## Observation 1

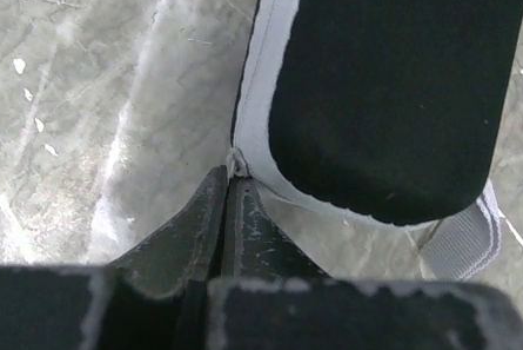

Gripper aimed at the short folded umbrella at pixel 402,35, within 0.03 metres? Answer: No
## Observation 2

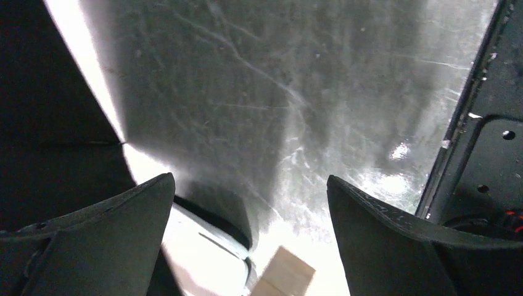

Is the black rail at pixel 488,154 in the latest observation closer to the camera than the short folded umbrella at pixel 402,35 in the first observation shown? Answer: No
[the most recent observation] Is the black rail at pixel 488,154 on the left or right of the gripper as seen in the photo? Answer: Right
